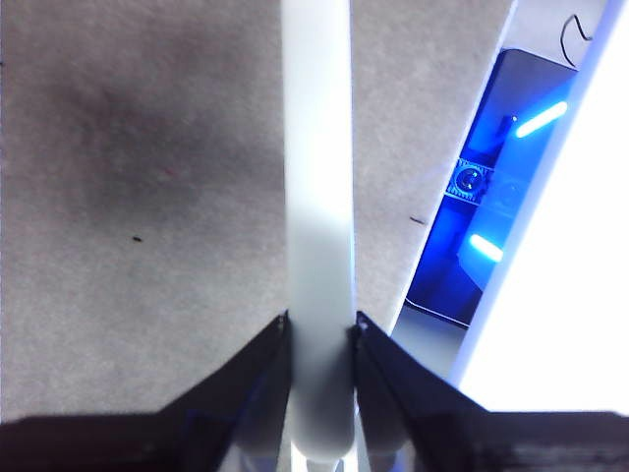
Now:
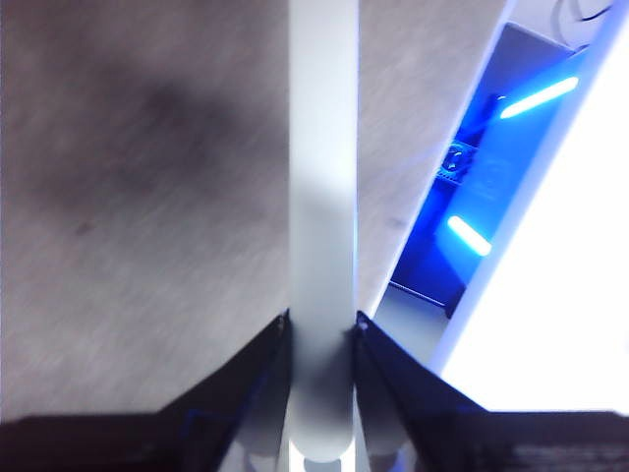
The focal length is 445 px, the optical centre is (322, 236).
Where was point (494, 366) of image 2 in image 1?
[521, 355]
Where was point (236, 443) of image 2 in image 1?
on the gripper
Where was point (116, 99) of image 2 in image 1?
[162, 121]
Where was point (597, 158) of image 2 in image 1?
[602, 151]
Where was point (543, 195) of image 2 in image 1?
[555, 187]
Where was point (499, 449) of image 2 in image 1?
on the gripper
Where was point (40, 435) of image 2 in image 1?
on the gripper
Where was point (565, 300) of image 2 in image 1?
[584, 287]
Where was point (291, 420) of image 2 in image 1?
moved
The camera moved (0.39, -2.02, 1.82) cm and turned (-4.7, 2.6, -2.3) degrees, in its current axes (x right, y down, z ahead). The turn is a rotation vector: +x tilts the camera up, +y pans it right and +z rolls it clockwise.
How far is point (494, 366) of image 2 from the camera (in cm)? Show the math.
In image 1: (521, 355)
Lens distortion: small
Corrected for the turn = (521, 355) rotated by (4.7, -2.6, 2.3) degrees = (490, 322)
Disparity in y = 322 − 366 = -44 px
Pixels from centre = 322 − 236 = 86 px
Depth = (focal length × move down − pixels from centre × move ahead) ÷ disparity = (445 × (-2.02) − 86 × 1.82) ÷ (-44) = (-898.9 − 156.52) ÷ (-44) = -1055.42 ÷ (-44) = 24.0 cm
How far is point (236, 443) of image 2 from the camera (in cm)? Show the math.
In image 1: it moves with the camera, so can't triangulate
Depth by eye ≈ 7.6 cm
